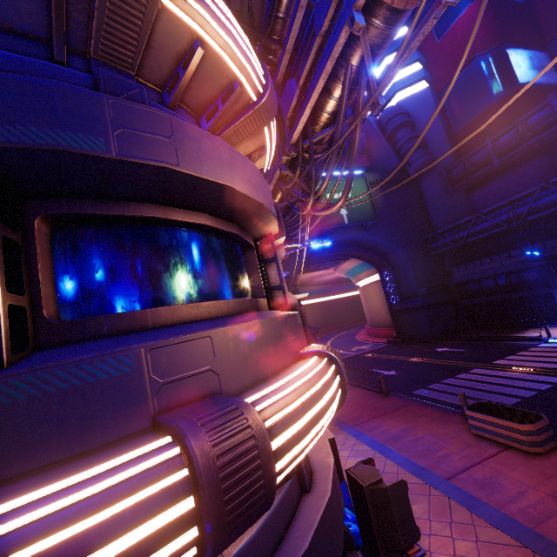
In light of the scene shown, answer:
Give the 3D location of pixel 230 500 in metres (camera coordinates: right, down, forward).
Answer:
(-0.29, 1.34, 1.68)

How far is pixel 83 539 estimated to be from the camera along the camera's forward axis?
133cm

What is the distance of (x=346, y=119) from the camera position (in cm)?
823

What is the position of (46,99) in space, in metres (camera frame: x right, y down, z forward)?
(-1.93, -1.49, 2.32)

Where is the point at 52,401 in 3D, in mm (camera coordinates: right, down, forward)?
(-1541, 840, 1900)

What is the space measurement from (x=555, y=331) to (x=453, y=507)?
2158 cm

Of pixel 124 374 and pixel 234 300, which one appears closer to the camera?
pixel 124 374

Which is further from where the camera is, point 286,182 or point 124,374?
point 286,182

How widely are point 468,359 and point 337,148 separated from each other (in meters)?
18.5

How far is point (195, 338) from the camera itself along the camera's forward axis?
8.30ft

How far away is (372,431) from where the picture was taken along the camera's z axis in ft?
38.0

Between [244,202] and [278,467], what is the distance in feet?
10.3

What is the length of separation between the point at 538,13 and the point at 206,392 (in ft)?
155

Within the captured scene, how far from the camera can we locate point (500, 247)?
88.9ft

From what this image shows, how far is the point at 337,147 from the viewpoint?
7988mm

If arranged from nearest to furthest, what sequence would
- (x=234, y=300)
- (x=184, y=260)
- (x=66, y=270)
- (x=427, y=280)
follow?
(x=66, y=270) → (x=184, y=260) → (x=234, y=300) → (x=427, y=280)

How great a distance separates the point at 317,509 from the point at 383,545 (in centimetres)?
303

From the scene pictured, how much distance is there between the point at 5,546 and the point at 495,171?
3690 centimetres

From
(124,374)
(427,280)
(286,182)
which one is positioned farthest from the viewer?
(427,280)

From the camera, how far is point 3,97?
7.20 ft

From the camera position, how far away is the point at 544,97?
26.3 m

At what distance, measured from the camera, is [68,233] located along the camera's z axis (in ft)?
9.38
